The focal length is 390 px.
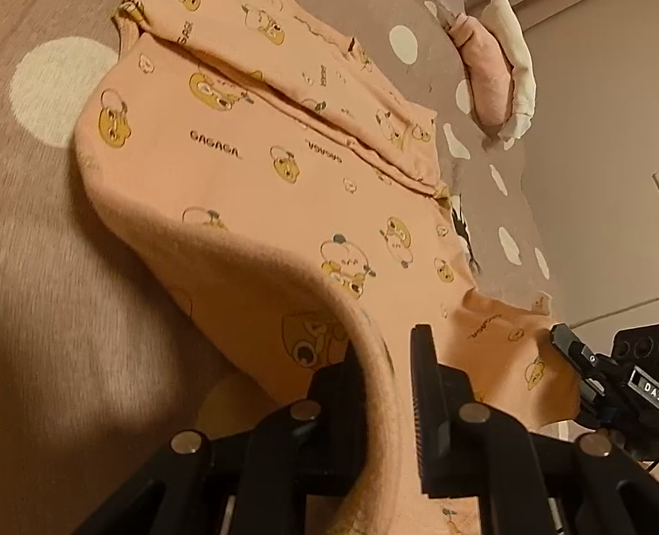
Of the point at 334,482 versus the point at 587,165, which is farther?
the point at 587,165

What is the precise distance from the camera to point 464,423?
7.6cm

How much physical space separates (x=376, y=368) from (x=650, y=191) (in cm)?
128.5

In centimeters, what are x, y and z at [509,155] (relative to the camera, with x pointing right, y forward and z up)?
(41.0, 80.2, 25.7)

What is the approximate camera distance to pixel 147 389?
0.128m

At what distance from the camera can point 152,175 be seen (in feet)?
0.530

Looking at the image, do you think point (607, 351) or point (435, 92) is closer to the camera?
point (435, 92)

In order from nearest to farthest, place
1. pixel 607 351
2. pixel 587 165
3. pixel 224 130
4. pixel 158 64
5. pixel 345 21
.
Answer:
pixel 158 64 → pixel 224 130 → pixel 345 21 → pixel 607 351 → pixel 587 165

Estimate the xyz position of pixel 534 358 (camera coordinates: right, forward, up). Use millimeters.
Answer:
(151, 258, -72)

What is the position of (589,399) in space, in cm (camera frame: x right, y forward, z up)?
(21.2, 26.2, -11.8)

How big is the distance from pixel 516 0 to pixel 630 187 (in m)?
0.905

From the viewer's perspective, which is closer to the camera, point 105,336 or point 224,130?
point 105,336

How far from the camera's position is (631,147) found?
3.121 ft

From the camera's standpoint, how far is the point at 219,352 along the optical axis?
0.157 metres

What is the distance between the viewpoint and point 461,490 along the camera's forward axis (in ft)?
0.219

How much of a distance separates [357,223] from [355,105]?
0.432ft

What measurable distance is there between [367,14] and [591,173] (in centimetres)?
99.7

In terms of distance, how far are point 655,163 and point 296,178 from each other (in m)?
1.254

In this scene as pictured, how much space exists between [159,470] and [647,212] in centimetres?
130.8

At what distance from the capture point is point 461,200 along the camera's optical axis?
47.0 cm

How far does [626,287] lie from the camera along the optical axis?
2.971 ft

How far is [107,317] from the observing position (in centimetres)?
12.6

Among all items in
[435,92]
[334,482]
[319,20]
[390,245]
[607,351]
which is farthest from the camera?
[607,351]
